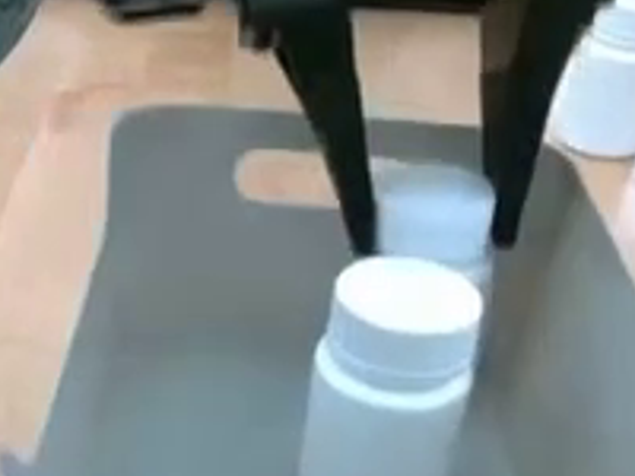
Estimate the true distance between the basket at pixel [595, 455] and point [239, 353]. It's about 123 mm.
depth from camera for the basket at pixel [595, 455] It's 267 mm away.
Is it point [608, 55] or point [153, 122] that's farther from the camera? Farther: point [608, 55]
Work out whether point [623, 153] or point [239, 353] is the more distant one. Probably point [623, 153].
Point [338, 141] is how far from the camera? Roughly 292 mm from the viewpoint.
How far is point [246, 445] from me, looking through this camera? Estimated at 306 mm.
